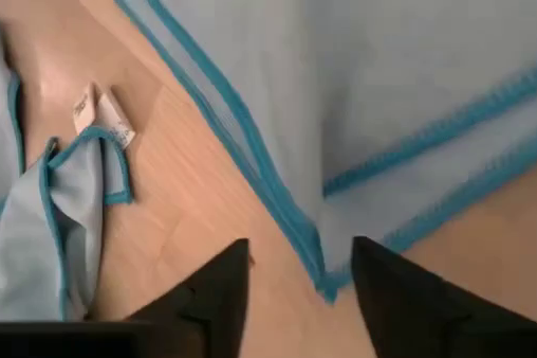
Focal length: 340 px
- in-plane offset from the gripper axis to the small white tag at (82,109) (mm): left 123, up 30
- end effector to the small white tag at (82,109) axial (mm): 116
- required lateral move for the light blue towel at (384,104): right
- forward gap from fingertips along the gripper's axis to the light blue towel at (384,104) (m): 0.022
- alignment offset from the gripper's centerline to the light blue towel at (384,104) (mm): right 29, up 43
